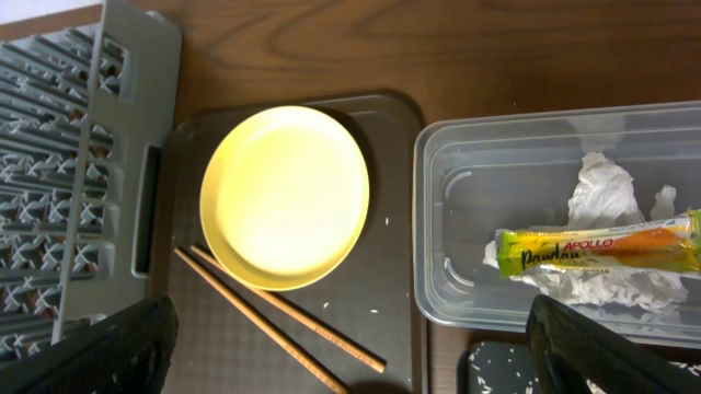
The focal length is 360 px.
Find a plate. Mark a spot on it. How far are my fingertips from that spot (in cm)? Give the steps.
Where the fingertips would meet: at (346, 325), depth: about 9.5 cm
Plate: at (286, 193), depth: about 37.5 cm
Forward = object depth - fingertip depth = 37.5 - 9.5 = 28.0 cm
Right of the fingertips: about -6.4 cm
Down from the fingertips: about -3.7 cm
Straight-line distance = sqrt(forward^2 + right^2 + down^2) = sqrt(28.0^2 + (-6.4)^2 + (-3.7)^2) = 29.0 cm
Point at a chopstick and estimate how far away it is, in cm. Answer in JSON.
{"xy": [249, 312], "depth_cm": 36.3}
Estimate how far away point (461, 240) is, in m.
0.32
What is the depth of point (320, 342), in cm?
34.1
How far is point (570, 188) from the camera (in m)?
0.30
